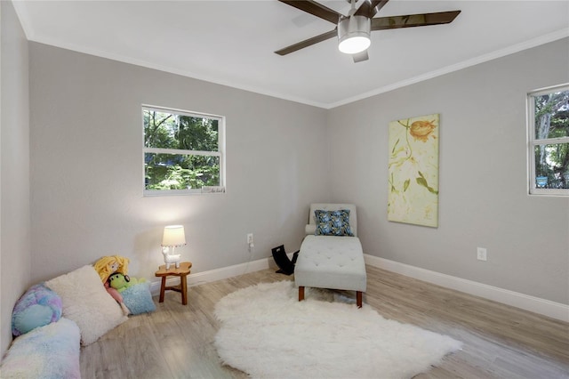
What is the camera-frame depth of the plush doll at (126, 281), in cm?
243.2
